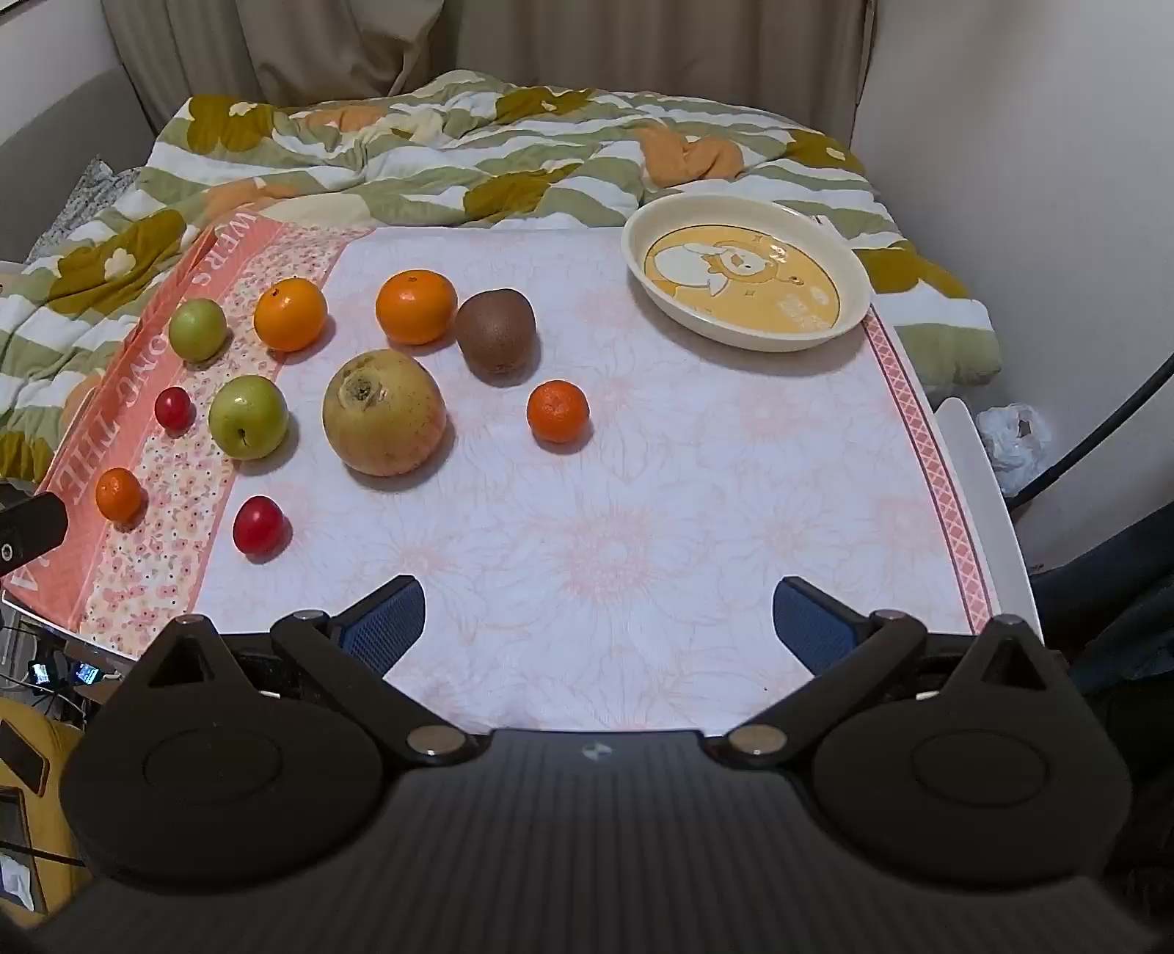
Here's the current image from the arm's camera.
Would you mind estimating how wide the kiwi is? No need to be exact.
52 mm
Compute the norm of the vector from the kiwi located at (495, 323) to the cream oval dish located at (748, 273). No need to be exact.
219 mm
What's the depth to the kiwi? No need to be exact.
334 mm
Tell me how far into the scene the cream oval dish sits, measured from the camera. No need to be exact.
424 mm
